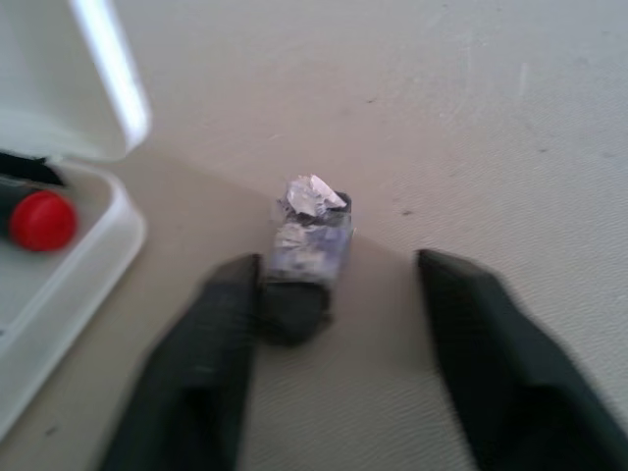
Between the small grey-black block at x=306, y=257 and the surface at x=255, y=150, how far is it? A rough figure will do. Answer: 5 cm
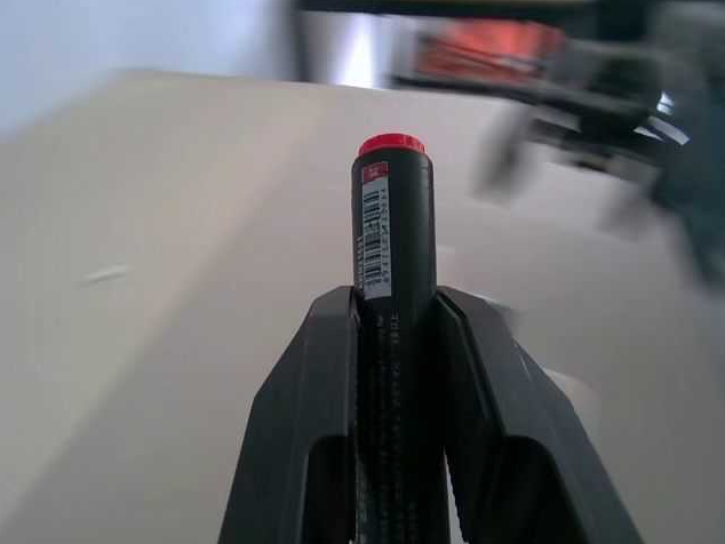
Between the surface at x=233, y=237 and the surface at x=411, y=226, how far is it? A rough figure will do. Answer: 35 cm
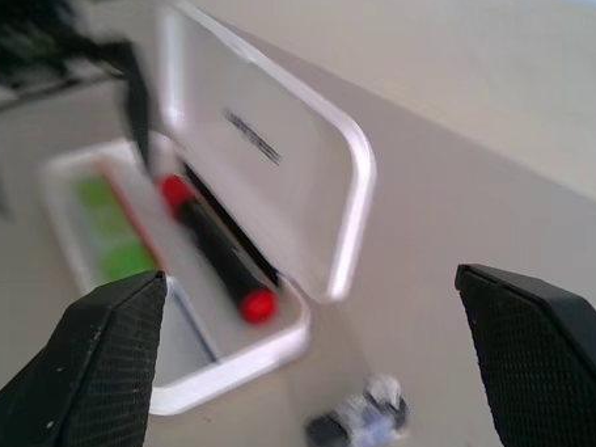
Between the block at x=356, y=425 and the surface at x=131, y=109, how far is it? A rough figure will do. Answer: 19 cm
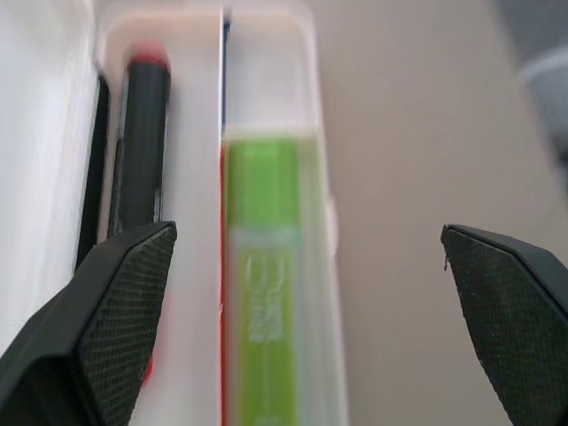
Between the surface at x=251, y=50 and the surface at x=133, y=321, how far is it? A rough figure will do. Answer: 13 cm
